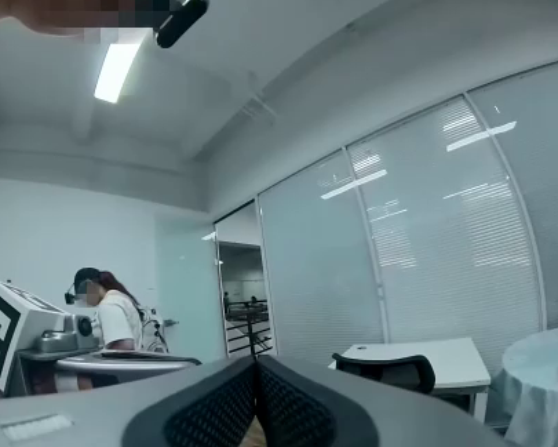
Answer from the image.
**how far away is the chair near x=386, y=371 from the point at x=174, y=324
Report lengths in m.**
2.59

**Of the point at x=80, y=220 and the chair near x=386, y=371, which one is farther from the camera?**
point at x=80, y=220

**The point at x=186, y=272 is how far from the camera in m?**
2.72

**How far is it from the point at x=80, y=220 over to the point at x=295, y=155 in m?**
2.67

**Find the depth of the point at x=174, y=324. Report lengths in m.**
2.31

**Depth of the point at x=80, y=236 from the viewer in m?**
1.83

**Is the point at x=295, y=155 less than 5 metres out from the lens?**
Yes.

